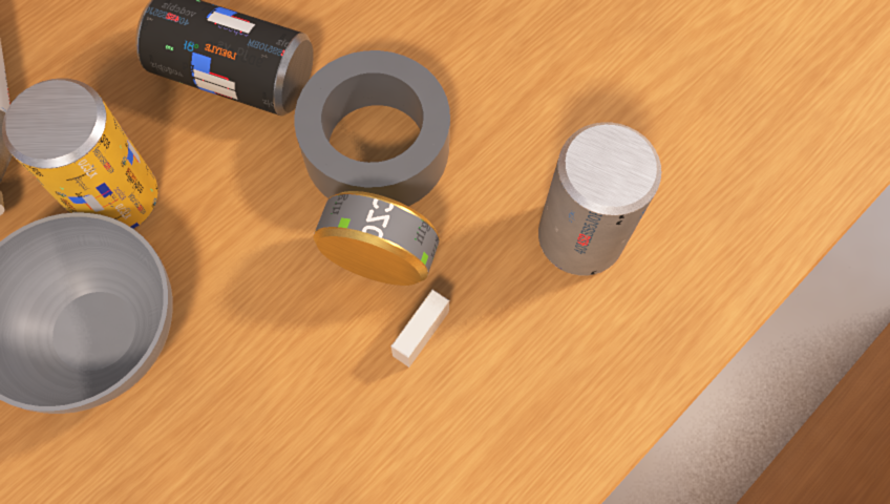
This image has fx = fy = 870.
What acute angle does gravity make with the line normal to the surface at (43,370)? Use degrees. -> 37
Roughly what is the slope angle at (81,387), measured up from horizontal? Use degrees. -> 39
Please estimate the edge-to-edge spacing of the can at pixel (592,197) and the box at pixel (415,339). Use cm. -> 8
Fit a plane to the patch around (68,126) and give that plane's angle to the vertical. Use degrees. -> 90
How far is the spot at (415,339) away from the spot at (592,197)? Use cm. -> 16
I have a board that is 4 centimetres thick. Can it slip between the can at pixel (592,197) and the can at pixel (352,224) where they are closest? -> Yes
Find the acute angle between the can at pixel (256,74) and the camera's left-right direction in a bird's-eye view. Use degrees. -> 20
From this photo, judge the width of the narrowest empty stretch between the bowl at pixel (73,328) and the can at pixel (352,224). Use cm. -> 10
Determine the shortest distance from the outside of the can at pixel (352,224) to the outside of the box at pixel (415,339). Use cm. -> 1
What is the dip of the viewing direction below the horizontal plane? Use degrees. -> 69
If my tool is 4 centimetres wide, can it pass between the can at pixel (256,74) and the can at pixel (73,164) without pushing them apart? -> Yes
